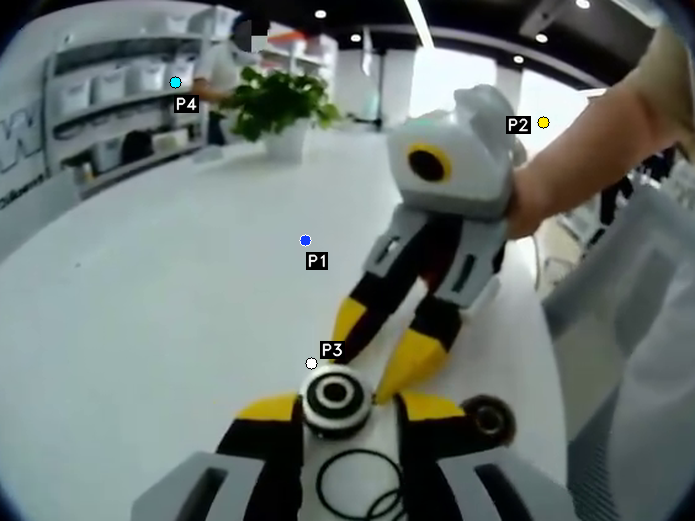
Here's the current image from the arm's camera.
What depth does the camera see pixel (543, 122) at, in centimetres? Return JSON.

{"value_cm": 311.8}

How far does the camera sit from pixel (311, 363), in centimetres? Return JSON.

{"value_cm": 16.6}

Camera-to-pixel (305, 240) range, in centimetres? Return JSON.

{"value_cm": 30.7}

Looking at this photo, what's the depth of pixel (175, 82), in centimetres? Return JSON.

{"value_cm": 141.8}

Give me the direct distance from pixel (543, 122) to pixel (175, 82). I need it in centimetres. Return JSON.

{"value_cm": 516.4}

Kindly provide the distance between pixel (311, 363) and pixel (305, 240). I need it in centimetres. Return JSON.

{"value_cm": 17.1}

